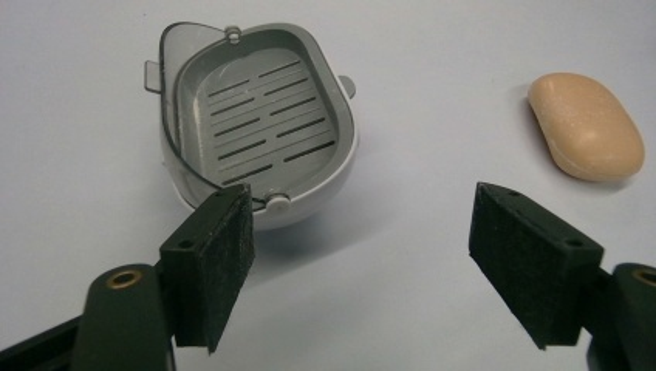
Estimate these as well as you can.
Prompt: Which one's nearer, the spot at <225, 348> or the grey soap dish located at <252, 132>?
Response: The spot at <225, 348>

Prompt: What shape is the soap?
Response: A rounded oblong

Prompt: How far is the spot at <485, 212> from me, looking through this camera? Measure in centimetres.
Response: 8.9 cm

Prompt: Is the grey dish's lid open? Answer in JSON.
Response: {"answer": "yes"}

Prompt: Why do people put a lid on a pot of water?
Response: A lid traps heat and steam, so the water boils faster.

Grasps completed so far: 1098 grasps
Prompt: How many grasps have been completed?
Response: 1098 grasps

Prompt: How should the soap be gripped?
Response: Grip it gently but firmly across its sides, as it may be slippery.

